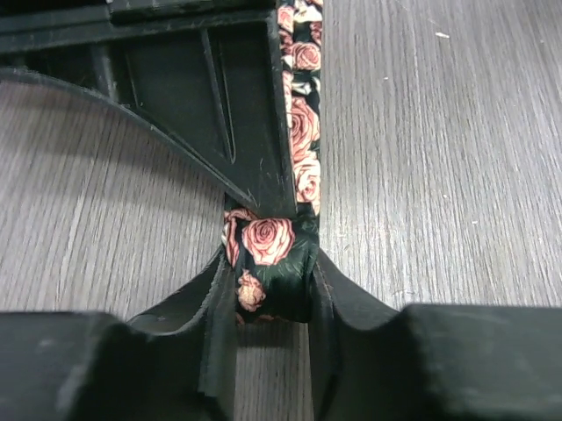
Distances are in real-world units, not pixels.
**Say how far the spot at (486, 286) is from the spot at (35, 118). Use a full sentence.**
Taking depth into account, the spot at (486, 286) and the spot at (35, 118) are 0.233m apart.

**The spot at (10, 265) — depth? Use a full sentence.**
The estimated depth of the spot at (10, 265) from the camera is 0.146m.

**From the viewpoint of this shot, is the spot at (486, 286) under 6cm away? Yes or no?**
no

